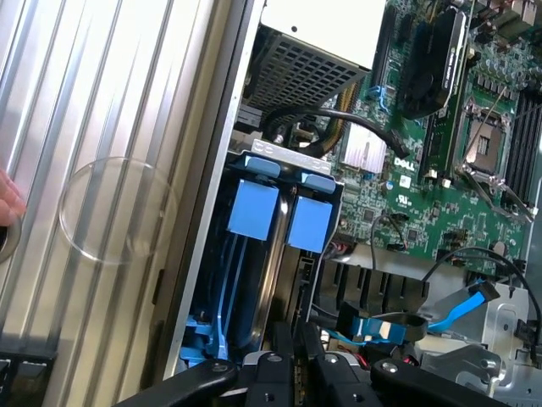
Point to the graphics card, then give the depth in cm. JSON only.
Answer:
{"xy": [433, 60], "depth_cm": 30.5}

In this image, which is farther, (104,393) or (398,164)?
(398,164)

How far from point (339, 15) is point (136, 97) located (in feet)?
0.67

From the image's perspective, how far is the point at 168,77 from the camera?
31.0 cm

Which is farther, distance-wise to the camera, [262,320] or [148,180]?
[148,180]

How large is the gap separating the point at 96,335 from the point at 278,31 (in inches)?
11.05

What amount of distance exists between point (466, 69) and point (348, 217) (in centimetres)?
22.3

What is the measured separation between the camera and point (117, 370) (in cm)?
29.1

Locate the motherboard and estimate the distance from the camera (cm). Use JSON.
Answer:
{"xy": [406, 195], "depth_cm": 35.8}

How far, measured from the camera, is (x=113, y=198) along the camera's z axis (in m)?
0.29

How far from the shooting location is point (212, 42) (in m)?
0.32

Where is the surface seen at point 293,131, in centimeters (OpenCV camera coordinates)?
(2.2, -7.2, 31.5)

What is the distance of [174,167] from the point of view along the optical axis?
31.0 centimetres

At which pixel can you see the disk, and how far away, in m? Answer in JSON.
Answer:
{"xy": [273, 276], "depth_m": 0.174}

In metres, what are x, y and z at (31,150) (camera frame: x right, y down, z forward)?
(-0.199, -0.048, 0.275)

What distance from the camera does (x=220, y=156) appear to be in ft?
0.48

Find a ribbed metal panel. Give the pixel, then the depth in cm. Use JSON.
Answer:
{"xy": [102, 126], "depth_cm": 29.2}

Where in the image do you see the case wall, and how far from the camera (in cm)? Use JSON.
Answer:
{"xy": [217, 170], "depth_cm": 14.6}

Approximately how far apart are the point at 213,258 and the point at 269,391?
109 millimetres

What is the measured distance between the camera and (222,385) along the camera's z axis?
0.313ft

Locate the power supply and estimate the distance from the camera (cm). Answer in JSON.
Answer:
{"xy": [308, 67], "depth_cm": 18.7}

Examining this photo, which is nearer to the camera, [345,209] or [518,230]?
[345,209]

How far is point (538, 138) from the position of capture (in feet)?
1.36
